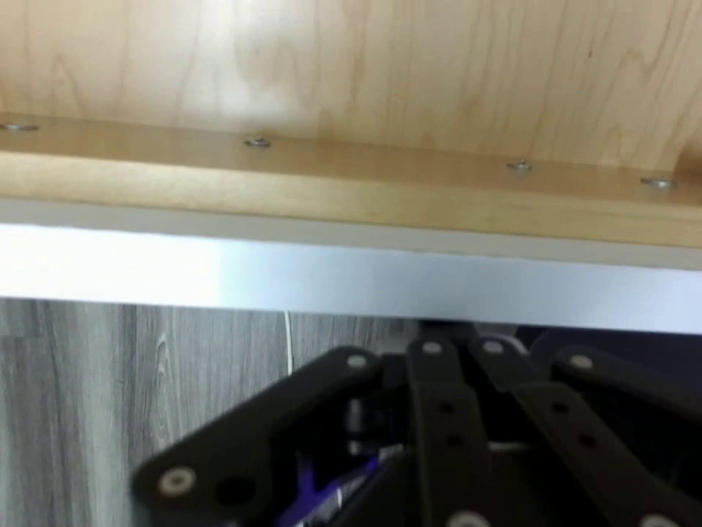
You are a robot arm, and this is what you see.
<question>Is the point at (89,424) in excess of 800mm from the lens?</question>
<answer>yes</answer>
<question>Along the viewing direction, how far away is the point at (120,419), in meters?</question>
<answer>The camera is 1.047m from the point at (120,419).</answer>
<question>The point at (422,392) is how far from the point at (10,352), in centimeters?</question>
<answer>~110.0cm</answer>
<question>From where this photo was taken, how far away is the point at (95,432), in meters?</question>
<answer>1.055m from the camera.</answer>
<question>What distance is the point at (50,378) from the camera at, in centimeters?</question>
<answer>Roughly 100.5cm from the viewpoint.</answer>
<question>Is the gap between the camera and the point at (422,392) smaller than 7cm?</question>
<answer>no</answer>
